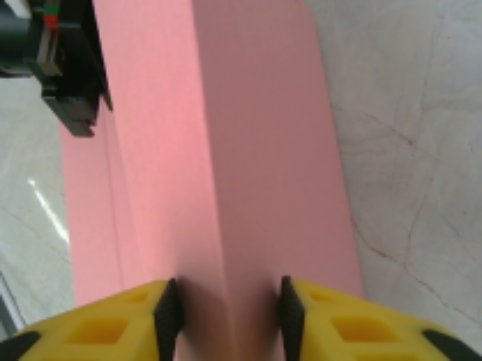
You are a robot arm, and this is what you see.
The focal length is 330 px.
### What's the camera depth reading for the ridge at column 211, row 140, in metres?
0.082 m

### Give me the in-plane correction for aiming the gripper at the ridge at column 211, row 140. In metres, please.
left: 0.005 m, up: 0.044 m

